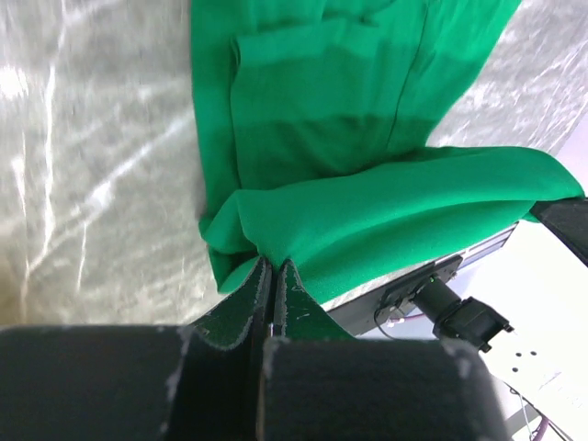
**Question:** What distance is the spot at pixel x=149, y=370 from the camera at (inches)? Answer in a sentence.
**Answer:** The scene depth at the spot at pixel x=149, y=370 is 1.2 in.

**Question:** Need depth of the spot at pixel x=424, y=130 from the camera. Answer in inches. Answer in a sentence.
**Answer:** Judging by eye, the spot at pixel x=424, y=130 is 12.9 in from the camera.

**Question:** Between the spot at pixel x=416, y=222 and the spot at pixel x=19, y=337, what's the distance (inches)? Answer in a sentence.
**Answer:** Measured in 3D, the distance from the spot at pixel x=416, y=222 to the spot at pixel x=19, y=337 is 8.1 in.

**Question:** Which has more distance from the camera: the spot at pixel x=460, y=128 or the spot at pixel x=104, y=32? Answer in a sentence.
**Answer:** Depth comparison of the spot at pixel x=104, y=32 and the spot at pixel x=460, y=128: the farther is the spot at pixel x=460, y=128.

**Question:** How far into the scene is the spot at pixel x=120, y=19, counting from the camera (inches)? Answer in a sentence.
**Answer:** The z-distance from the camera to the spot at pixel x=120, y=19 is 6.5 in.

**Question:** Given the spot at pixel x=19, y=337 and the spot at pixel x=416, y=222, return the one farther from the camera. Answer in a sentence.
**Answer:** When the spot at pixel x=19, y=337 and the spot at pixel x=416, y=222 are compared by camera distance, the farther is the spot at pixel x=416, y=222.

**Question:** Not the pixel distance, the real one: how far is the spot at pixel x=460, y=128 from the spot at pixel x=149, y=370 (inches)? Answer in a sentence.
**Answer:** The real-world distance between the spot at pixel x=460, y=128 and the spot at pixel x=149, y=370 is approximately 16.8 in.

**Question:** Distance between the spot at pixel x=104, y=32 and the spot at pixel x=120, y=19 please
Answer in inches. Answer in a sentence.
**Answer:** From the spot at pixel x=104, y=32 to the spot at pixel x=120, y=19 it is 0.4 in.

